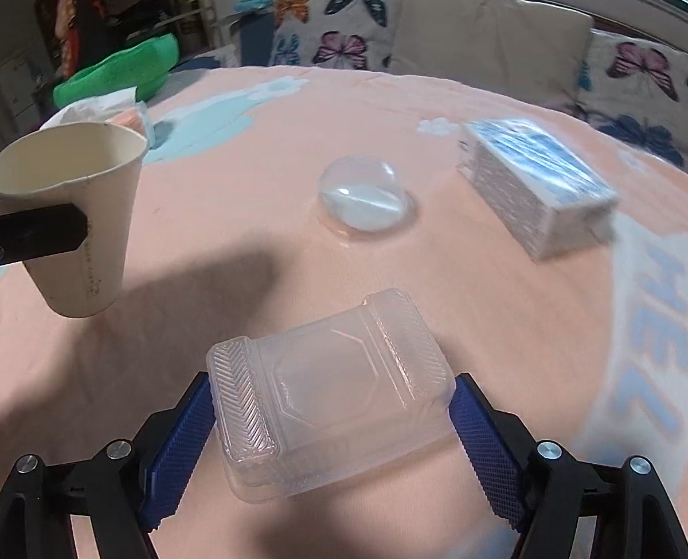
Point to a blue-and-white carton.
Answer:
[538, 195]

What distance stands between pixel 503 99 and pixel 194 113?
0.41m

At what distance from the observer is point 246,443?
8.9cm

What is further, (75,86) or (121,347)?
(75,86)

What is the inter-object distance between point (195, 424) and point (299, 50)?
1.29 meters

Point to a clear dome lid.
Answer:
(366,195)

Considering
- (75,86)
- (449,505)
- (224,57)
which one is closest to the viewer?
(449,505)

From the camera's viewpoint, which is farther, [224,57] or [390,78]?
[224,57]

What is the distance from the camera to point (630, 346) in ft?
0.47

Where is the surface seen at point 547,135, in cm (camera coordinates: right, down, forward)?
(14.7, -10.4, 20.9)

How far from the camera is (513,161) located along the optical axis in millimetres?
187

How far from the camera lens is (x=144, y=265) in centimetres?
22.2

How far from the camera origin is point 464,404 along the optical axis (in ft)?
0.32

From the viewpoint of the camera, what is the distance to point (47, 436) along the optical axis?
5.32 inches

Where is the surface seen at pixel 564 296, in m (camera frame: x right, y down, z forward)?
(0.124, 0.009, 0.170)

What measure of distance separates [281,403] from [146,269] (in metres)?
0.17

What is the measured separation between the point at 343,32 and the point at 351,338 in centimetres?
117.8

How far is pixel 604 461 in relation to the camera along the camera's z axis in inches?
4.33

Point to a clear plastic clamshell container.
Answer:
(331, 396)

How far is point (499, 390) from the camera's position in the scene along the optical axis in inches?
5.60
